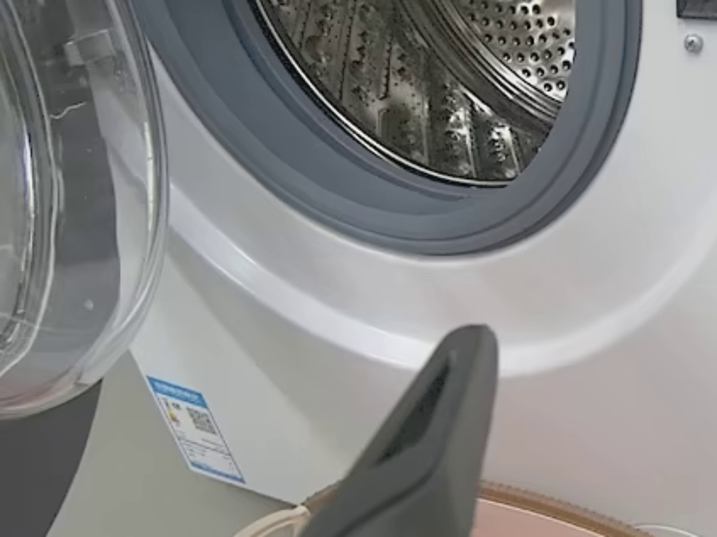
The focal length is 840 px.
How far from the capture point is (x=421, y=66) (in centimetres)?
74.3

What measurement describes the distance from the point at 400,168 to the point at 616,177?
0.658 feet

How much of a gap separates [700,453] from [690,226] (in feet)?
0.450

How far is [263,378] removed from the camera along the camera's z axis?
66.4cm

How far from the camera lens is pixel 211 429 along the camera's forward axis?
2.477ft

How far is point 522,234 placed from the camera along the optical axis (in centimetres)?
46.2

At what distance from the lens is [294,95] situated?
1.927 ft

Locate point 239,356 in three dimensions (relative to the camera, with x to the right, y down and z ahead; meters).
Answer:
(-0.081, 0.063, 0.666)

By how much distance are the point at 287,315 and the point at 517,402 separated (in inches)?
6.89

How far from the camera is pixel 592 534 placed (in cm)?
50.2

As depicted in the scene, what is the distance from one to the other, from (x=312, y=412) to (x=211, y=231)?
147mm

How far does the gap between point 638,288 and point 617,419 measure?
0.084m

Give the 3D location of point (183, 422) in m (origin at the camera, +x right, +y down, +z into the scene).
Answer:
(-0.137, 0.127, 0.778)

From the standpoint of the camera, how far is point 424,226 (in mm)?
503

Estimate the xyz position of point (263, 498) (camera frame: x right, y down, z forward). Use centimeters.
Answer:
(-7.6, 19.8, 79.3)

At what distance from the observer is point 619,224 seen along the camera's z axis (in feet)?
1.365

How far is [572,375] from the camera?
466 millimetres
